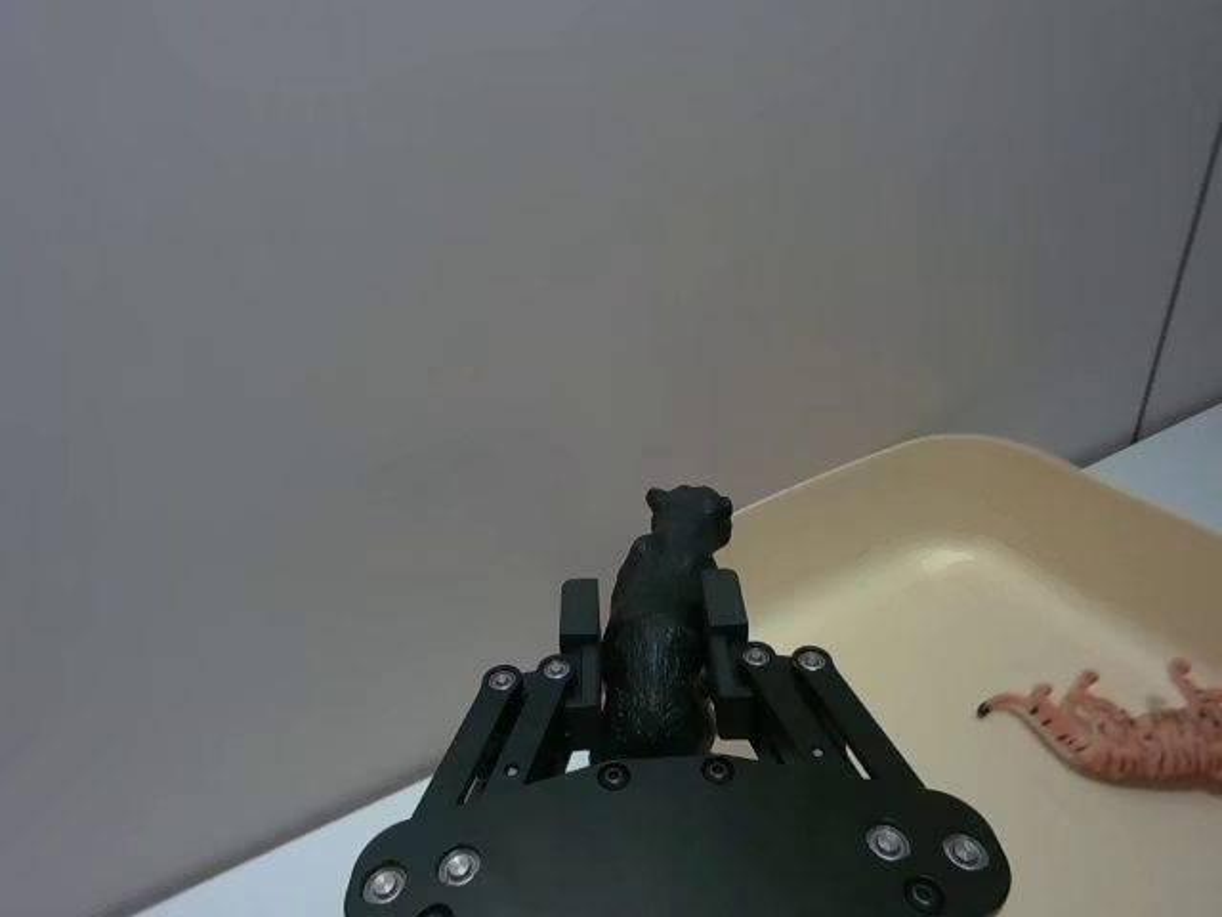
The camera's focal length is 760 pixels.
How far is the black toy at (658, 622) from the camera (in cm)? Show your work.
Actual size ≈ 2.1 cm
Edges: (609, 618), (704, 626)
Size in the image = √((704 − 609)² + (626 − 618)²) = 95 px
Distance = focal length × actual size ÷ size in the image = 760 × 2.1 ÷ 95 = 16.8 cm
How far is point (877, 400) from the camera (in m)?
0.409
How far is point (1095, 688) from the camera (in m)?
0.370
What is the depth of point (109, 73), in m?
0.203
